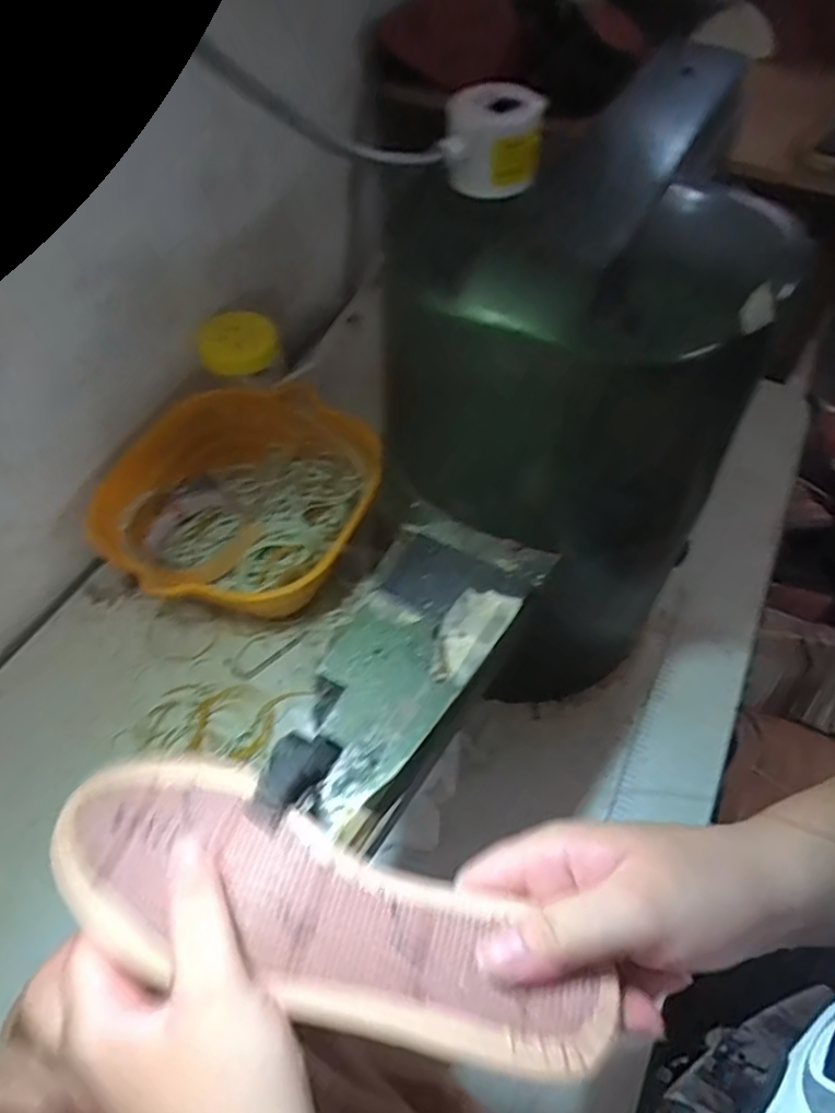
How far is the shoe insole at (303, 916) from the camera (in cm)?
26.0
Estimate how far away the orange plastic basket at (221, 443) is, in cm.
56.0
